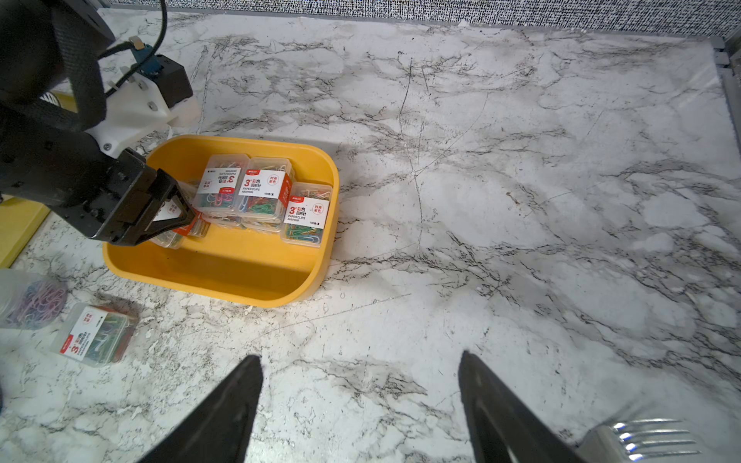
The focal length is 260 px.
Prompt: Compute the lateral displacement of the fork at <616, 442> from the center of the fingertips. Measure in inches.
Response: 8.4 inches to the right

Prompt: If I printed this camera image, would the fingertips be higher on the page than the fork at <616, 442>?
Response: Yes

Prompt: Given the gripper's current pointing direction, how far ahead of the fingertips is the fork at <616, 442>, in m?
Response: About 0.058 meters

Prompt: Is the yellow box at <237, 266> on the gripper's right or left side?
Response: Left

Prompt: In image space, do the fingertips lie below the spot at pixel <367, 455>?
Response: No

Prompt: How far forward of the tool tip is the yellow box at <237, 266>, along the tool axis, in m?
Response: About 0.197 meters

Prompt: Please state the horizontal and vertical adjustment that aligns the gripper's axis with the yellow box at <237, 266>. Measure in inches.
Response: 6.0 inches to the left, 3.7 inches down

